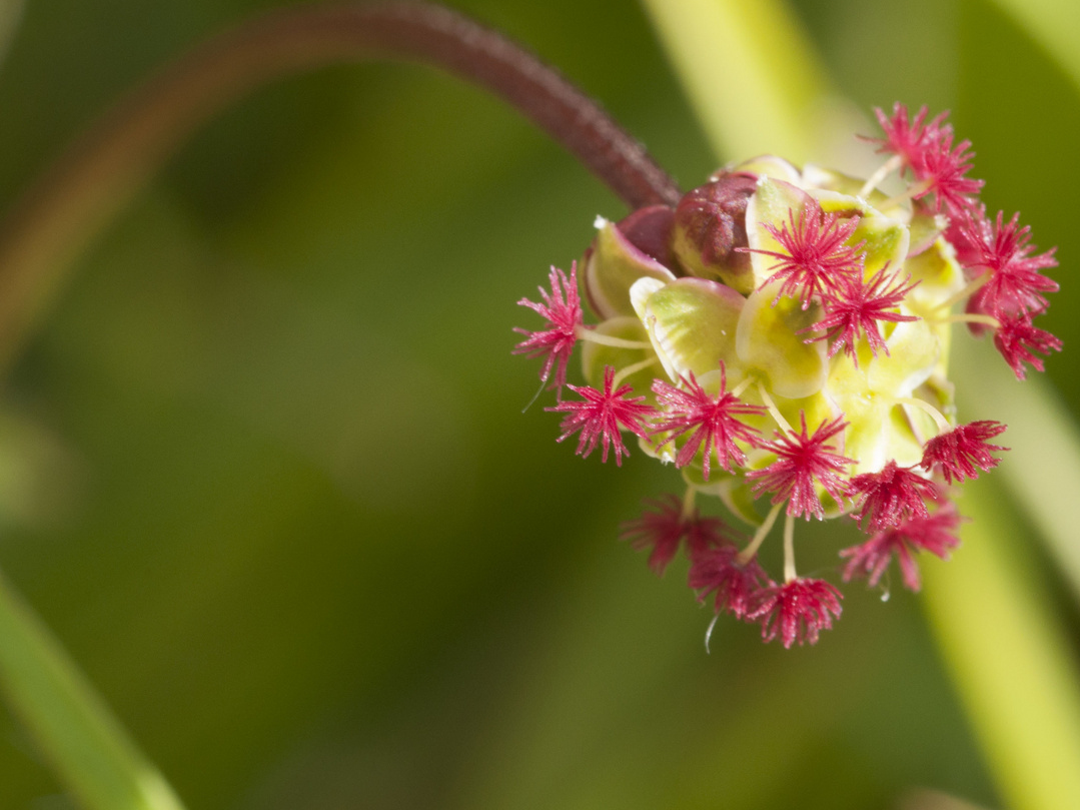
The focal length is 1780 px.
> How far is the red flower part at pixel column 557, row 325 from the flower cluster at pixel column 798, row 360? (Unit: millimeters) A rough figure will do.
7 millimetres
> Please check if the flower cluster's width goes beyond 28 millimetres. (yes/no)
no
